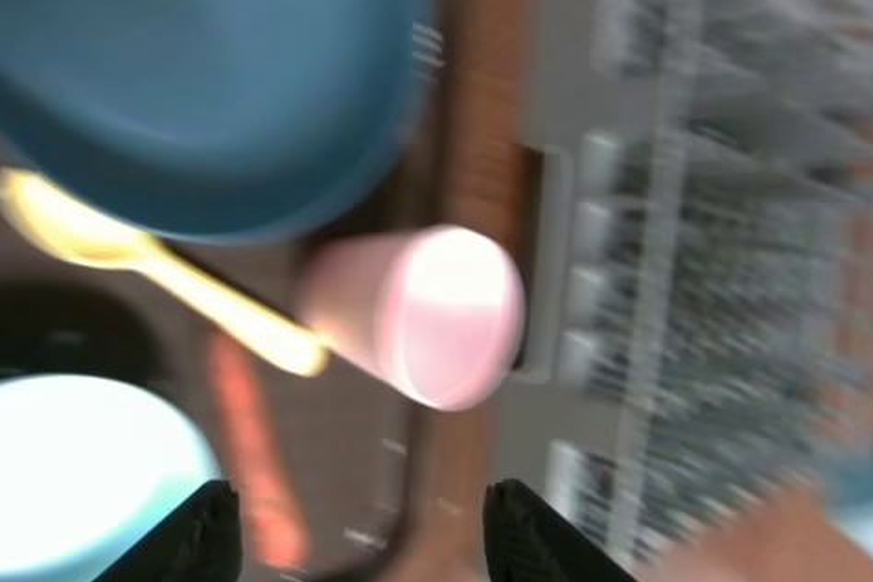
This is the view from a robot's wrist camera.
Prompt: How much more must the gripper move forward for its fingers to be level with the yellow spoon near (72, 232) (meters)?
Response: 0.147 m.

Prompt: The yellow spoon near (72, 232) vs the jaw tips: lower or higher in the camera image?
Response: Higher.

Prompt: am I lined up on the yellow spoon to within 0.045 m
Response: No.

